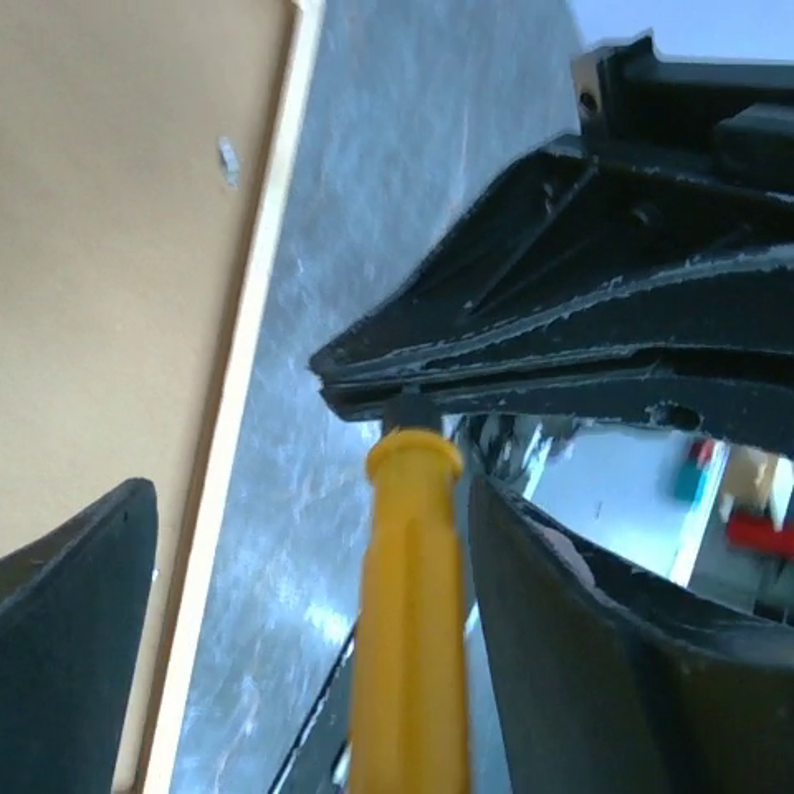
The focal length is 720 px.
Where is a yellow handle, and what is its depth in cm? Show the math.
Pixel: (409, 631)
Endpoints: (361, 594), (463, 594)
Size in pixels = 463 - 361 = 102 px
Physical size: about 1.7 cm
Distance from the camera = focal length * physical size / size in pixels = 720 * 1.7 / 102 = 12.0 cm
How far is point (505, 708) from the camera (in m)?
0.12
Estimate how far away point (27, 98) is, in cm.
28.8
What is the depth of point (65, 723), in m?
0.09
